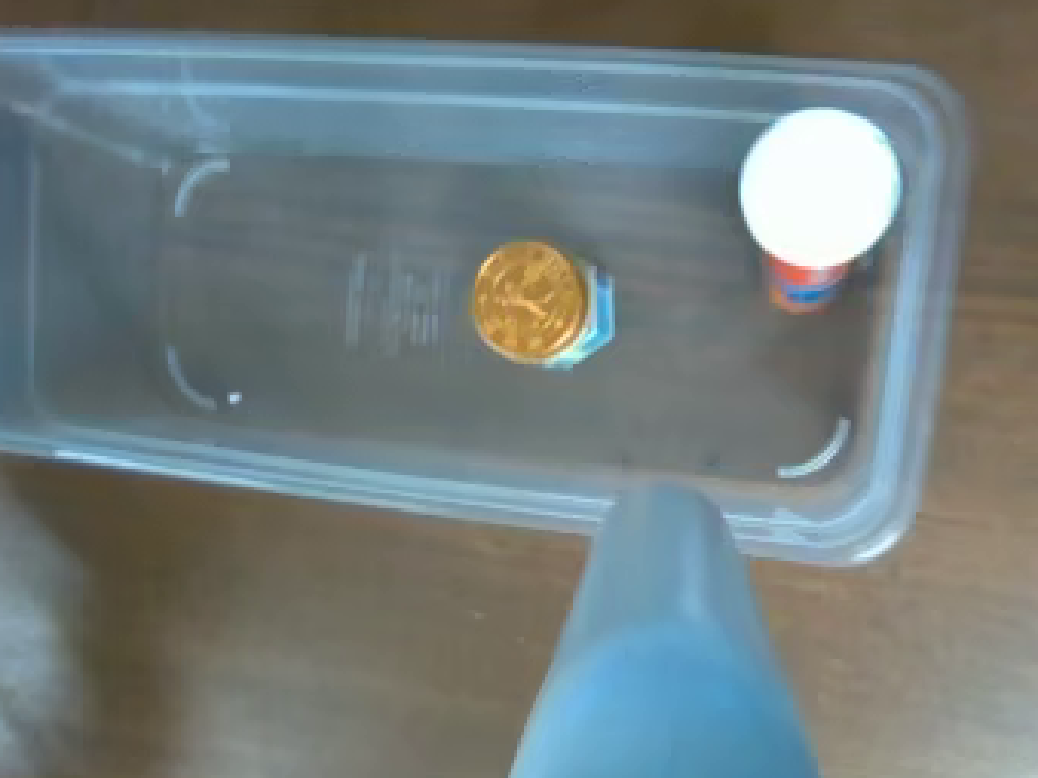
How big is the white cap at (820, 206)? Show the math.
Real size ≈ 3.6 cm
Opposite edges: (820, 108), (820, 264)
Size in the image = 264 − 108 = 156 px
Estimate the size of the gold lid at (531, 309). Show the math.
Real size ≈ 4.0 cm
Opposite edges: (531, 243), (531, 362)
Size in the image = 362 − 243 = 119 px
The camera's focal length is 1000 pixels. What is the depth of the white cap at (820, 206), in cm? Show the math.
Distance from the camera = focal length × real size ÷ size in the image = 1000 × 3.6 ÷ 156 = 23.1 cm
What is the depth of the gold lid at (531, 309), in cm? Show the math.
Distance from the camera = focal length × real size ÷ size in the image = 1000 × 4.0 ÷ 119 = 33.6 cm
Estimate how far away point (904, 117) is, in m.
0.266
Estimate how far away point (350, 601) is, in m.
0.425
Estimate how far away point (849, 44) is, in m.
0.357
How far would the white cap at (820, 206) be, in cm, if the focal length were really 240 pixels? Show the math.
Distance from the camera = focal length × real size ÷ size in the image = 240 × 3.6 ÷ 156 = 5.5 cm
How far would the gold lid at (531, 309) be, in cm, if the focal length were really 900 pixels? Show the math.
Distance from the camera = focal length × real size ÷ size in the image = 900 × 4.0 ÷ 119 = 30.3 cm
